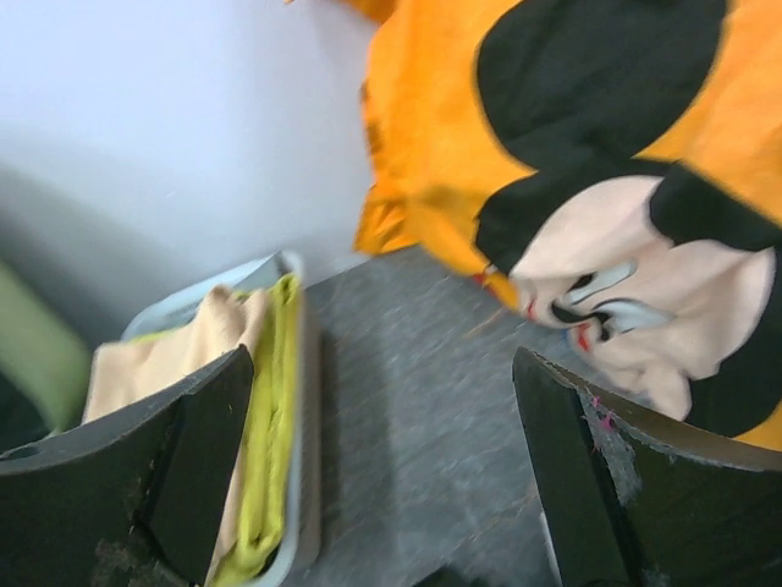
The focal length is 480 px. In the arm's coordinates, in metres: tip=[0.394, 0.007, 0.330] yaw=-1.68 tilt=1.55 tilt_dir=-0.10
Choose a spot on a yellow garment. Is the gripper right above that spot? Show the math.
Yellow garment: at (266, 440)
Where the gripper would land: (555, 551)
Error right in the picture ≈ -0.193 m
Error up in the picture ≈ 0.077 m
Picture right, in the arm's axes = (cos(yaw), sin(yaw)) = (cos(-1.68), sin(-1.68)) = (-0.109, -0.994)
Picture up, in the arm's axes = (-sin(yaw), cos(yaw)) = (0.994, -0.109)
Move = error right × picture right + error up × picture up = -0.193 × (-0.109, -0.994) + 0.077 × (0.994, -0.109) = (0.098, 0.183) m
Target = tip + move = (0.394, 0.007) + (0.098, 0.183) = (0.492, 0.190) m
Length of the move = √(0.098² + 0.183²) = 0.208 m
Lined up (within 0.02 m)? 0.208 ≥ 0.02, so no
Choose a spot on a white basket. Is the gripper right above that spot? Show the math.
White basket: at (299, 547)
Where the gripper would land: (555, 551)
Error right in the picture ≈ -0.183 m
Error up in the picture ≈ 0.005 m
Picture right, in the arm's axes = (cos(yaw), sin(yaw)) = (cos(-1.68), sin(-1.68)) = (-0.109, -0.994)
Picture up, in the arm's axes = (-sin(yaw), cos(yaw)) = (0.994, -0.109)
Move = error right × picture right + error up × picture up = -0.183 × (-0.109, -0.994) + 0.005 × (0.994, -0.109) = (0.025, 0.181) m
Target = tip + move = (0.394, 0.007) + (0.025, 0.181) = (0.419, 0.188) m
Length of the move = √(0.025² + 0.181²) = 0.183 m
Lined up (within 0.02 m)? 0.183 ≥ 0.02, so no
